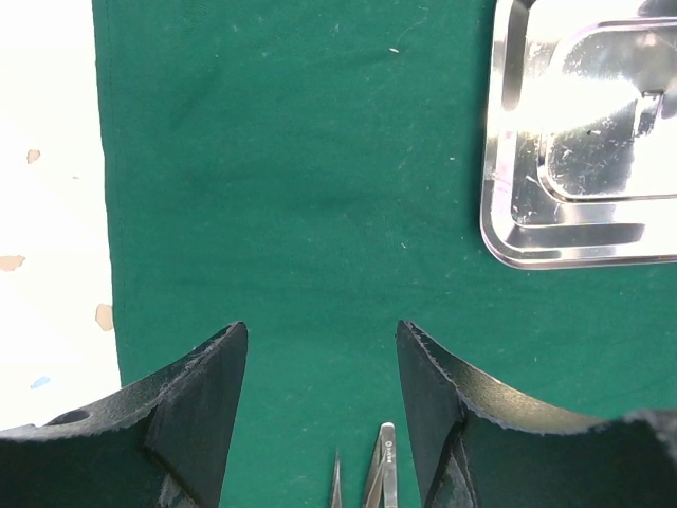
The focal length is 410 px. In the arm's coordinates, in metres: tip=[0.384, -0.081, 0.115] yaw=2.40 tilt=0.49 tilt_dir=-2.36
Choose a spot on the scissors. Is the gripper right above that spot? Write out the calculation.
Scissors: at (382, 476)
Spot straight below the gripper: (324, 242)
Offset right in the picture ≈ 0.043 m
Offset up in the picture ≈ -0.184 m
Picture right, in the arm's axes = (cos(yaw), sin(yaw)) = (cos(2.40), sin(2.40)) = (-0.737, 0.675)
Picture up, in the arm's axes = (-sin(yaw), cos(yaw)) = (-0.675, -0.737)
Move = offset right · picture right + offset up · picture up = 0.043 · (-0.737, 0.675) + (-0.184) · (-0.675, -0.737) = (0.093, 0.165) m
Target = tip + move = (0.384, -0.081) + (0.093, 0.165) = (0.477, 0.084) m
Distance to move = √(0.093² + 0.165²) = 0.189 m
Lined up (within 0.02 m)? 0.189 ≥ 0.02, so no
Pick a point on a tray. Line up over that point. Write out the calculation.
Tray: at (579, 184)
Spot straight below the gripper: (324, 242)
Offset right in the picture ≈ 0.145 m
Offset up in the picture ≈ 0.035 m
Picture right, in the arm's axes = (cos(yaw), sin(yaw)) = (cos(2.40), sin(2.40)) = (-0.737, 0.675)
Picture up, in the arm's axes = (-sin(yaw), cos(yaw)) = (-0.675, -0.737)
Move = offset right · picture right + offset up · picture up = 0.145 · (-0.737, 0.675) + 0.035 · (-0.675, -0.737) = (-0.130, 0.072) m
Target = tip + move = (0.384, -0.081) + (-0.130, 0.072) = (0.254, -0.009) m
Distance to move = √((-0.130)² + 0.072²) = 0.149 m
Lined up before the move (within 0.02 m)? 0.149 ≥ 0.02, so no
